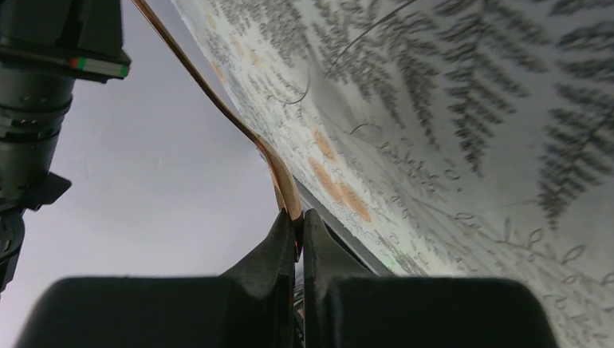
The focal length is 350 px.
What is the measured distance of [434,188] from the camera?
10.3 centimetres

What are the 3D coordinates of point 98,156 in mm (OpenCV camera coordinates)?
(-277, -23, 450)

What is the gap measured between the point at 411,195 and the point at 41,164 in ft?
0.786

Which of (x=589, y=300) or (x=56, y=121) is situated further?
(x=56, y=121)

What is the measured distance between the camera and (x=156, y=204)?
20.07 inches

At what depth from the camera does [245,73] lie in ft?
0.819

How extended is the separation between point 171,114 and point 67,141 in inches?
5.16

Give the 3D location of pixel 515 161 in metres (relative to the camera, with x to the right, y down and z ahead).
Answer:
(0.040, -0.002, 0.067)

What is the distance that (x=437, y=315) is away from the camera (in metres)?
0.032

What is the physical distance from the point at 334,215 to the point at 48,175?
0.217 m

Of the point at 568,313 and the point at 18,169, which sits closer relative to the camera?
the point at 568,313

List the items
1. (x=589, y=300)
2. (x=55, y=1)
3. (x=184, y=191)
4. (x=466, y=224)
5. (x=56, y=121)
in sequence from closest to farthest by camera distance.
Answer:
(x=589, y=300)
(x=466, y=224)
(x=55, y=1)
(x=56, y=121)
(x=184, y=191)

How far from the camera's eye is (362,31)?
0.085 m

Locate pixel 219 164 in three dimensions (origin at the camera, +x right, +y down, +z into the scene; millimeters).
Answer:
(-135, -15, 530)

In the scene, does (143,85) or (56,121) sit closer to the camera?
(56,121)

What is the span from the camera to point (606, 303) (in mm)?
69

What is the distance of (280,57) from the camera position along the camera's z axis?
6.10 inches

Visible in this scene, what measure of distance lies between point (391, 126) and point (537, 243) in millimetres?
47

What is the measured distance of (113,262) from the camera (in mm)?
511

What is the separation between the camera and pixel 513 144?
0.212ft

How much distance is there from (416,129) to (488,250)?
0.040m

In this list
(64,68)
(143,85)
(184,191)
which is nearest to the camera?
(64,68)

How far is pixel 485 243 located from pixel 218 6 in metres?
0.186
